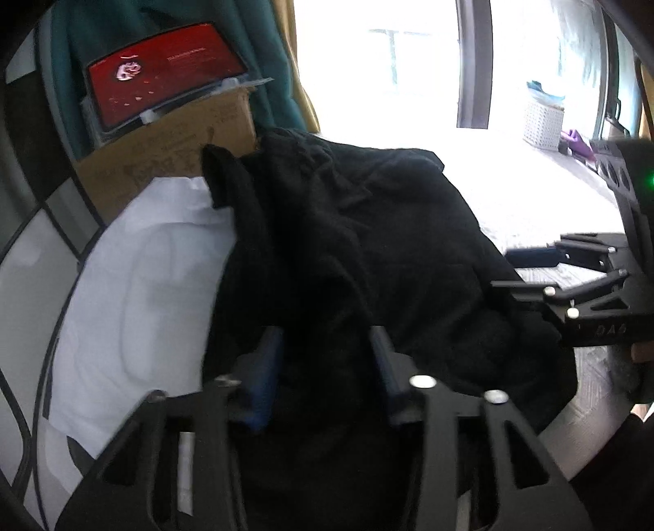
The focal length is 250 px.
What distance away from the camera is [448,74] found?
4.588ft

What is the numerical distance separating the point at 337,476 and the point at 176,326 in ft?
0.404

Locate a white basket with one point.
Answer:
(544,123)

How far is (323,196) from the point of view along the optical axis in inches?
6.80

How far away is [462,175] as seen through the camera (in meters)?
0.293

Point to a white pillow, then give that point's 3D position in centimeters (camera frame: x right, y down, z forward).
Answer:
[139, 294], at (-12.8, 1.7, 13.9)

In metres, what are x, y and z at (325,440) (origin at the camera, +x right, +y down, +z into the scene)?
(0.000, 0.073, 0.091)

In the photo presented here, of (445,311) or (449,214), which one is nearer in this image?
(445,311)

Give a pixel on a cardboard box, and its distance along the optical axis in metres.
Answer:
(172,159), 0.275 metres

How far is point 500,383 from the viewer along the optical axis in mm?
106

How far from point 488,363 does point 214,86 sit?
436 millimetres

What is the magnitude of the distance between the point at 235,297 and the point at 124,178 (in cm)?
30.1

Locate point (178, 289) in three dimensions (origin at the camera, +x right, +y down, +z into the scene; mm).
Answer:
(-101, 13, 152)

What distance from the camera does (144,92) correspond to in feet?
0.689

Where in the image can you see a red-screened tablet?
(164, 78)

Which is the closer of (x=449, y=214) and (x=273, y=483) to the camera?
(x=273, y=483)

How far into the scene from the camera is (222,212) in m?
0.219

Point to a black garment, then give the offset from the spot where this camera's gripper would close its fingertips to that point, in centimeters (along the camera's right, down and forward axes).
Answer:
[368,253], offset (2.8, -4.6, 3.0)

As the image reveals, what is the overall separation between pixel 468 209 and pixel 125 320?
0.912ft

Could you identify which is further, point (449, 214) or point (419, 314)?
point (449, 214)

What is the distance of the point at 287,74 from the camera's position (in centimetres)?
31.3

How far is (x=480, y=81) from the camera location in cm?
38.4
